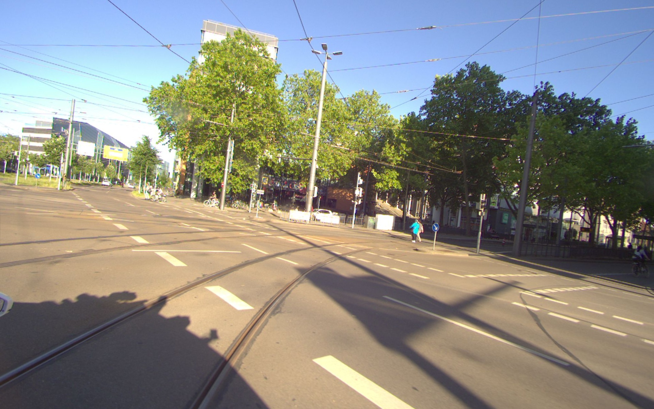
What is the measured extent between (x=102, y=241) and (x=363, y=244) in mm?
11047

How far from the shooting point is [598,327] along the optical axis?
6.48 meters

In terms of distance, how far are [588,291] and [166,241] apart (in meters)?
13.7

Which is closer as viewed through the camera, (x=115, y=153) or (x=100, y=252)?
(x=100, y=252)

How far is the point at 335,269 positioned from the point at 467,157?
37141mm

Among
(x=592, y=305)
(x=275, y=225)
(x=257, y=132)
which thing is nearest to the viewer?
(x=592, y=305)

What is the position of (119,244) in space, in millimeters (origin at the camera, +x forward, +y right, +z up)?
(8214, -5102, -731)

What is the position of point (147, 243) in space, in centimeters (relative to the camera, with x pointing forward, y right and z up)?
(910, -491, -77)

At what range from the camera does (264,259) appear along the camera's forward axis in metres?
8.76

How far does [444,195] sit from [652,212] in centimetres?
2987

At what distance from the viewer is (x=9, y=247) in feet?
21.3

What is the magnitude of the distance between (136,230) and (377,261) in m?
8.16

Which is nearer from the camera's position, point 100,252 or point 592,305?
point 100,252

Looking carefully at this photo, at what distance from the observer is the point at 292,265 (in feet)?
27.4

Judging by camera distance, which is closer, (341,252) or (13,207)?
(341,252)

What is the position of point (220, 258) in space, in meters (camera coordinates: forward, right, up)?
(8.09, -2.61, -1.04)

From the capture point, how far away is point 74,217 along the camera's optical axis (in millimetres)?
12810

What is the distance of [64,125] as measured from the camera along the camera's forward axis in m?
32.5

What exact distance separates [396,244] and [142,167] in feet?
164

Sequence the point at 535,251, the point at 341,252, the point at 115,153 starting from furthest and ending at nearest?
the point at 115,153 > the point at 535,251 > the point at 341,252

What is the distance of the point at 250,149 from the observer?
39.1 m

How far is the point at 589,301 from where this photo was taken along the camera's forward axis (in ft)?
30.8

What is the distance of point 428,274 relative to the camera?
9.98m
